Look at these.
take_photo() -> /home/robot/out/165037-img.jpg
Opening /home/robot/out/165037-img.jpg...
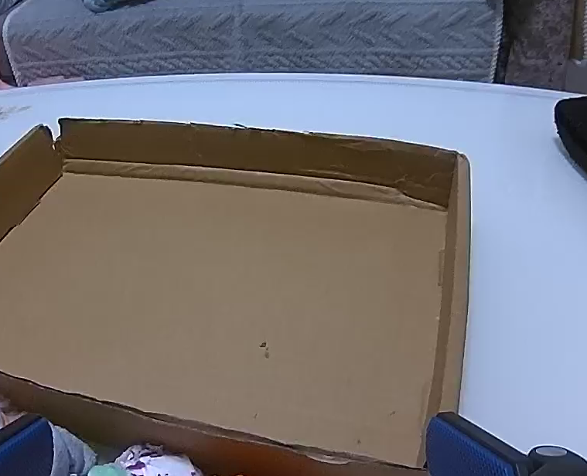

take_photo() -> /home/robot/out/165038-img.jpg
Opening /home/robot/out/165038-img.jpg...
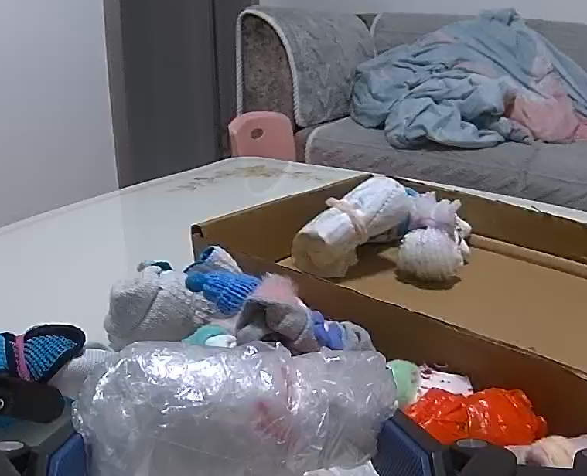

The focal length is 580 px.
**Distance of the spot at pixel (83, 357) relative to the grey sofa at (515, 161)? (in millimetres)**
1256 mm

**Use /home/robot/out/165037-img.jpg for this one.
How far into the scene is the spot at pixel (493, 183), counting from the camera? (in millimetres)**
424 mm

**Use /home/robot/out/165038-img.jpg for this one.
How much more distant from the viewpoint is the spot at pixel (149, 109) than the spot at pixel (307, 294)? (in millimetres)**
2125 mm

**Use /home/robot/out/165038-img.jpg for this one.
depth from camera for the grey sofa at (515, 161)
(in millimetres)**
1318 mm

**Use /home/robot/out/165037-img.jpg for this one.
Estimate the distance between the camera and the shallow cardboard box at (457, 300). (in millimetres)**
256 mm

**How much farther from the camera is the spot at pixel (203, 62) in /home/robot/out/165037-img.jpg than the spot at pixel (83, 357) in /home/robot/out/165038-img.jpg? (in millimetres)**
985 mm

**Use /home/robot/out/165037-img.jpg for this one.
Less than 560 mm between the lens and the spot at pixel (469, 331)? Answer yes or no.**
yes

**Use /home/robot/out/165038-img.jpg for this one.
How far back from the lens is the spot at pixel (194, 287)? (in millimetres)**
319 mm

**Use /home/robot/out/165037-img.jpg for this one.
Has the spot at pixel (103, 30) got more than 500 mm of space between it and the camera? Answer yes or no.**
yes

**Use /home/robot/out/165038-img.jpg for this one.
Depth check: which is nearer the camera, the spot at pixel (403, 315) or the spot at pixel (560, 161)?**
the spot at pixel (403, 315)

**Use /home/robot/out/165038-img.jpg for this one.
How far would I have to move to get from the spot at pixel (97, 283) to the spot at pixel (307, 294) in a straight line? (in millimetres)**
200 mm

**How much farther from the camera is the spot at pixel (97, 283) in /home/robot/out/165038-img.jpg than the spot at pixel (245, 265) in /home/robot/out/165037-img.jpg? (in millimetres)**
89 mm

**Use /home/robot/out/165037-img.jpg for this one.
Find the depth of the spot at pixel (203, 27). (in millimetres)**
1202 mm

